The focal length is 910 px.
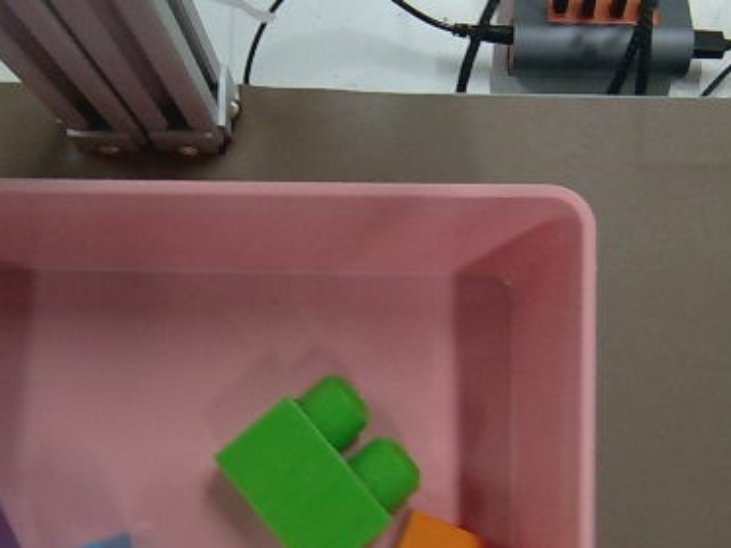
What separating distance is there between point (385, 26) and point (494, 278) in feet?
0.669

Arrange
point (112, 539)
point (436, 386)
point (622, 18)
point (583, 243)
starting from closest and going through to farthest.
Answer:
point (583, 243) < point (112, 539) < point (436, 386) < point (622, 18)

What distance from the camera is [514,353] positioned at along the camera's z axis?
0.378 metres

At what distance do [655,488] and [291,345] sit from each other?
163mm

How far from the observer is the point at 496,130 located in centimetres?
39.8

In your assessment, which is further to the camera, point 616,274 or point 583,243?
point 616,274

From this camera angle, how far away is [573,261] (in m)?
0.293

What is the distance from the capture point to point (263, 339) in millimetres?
382

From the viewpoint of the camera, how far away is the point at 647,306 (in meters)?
0.382

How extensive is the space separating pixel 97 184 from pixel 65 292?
0.110 metres

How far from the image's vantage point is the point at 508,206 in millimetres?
295

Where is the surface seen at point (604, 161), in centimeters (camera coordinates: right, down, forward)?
(10.3, -4.8, 39.4)

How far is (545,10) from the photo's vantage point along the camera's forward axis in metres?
0.491

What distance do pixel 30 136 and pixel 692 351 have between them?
0.299 meters

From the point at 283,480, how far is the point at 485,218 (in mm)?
124

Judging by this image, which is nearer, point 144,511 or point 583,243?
point 583,243

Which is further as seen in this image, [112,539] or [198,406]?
[198,406]

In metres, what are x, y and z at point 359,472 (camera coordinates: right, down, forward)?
(-0.002, 0.077, 0.346)

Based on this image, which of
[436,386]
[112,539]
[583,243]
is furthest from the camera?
[436,386]

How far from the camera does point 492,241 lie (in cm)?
33.8

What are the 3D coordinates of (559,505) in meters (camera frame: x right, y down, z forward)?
(0.065, 0.078, 0.297)

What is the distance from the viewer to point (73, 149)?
1.309 ft

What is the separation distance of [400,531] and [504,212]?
0.145 meters
